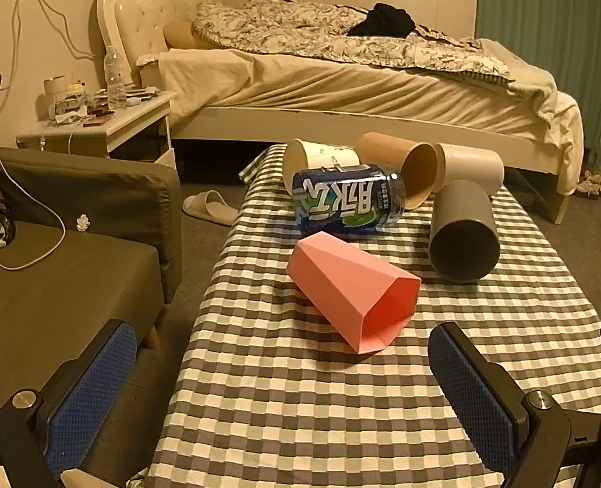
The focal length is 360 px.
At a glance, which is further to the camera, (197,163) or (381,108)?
(197,163)

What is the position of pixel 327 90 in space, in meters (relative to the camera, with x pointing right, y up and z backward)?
(0.105, 0.567, -1.244)

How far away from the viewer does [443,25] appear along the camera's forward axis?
2248 millimetres

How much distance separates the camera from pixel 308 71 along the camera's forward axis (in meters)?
1.221

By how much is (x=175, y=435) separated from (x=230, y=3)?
2907 mm

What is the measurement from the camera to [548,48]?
7.194 feet

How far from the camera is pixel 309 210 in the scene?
1.121 feet

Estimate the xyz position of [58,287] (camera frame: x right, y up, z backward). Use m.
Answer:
(-0.447, -0.089, -0.554)

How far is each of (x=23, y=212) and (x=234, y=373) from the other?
0.822 metres

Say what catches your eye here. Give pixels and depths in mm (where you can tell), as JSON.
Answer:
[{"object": "pink cup", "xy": [355, 290], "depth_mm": 237}, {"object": "sofa", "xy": [3, 277], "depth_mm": 549}, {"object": "checkered table", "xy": [294, 407], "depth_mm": 218}, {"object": "paper cup", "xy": [320, 161]}, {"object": "blue bottle", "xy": [346, 196], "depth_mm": 349}]

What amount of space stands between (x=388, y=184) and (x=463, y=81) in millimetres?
1126

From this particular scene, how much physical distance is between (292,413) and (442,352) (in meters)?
0.144

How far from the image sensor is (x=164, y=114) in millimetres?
1203

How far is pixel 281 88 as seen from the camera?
1255 millimetres

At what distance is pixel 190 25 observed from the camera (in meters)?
1.448

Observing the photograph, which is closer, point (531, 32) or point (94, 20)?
point (94, 20)

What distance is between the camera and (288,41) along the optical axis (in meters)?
1.332

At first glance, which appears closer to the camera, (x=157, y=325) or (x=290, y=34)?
(x=157, y=325)
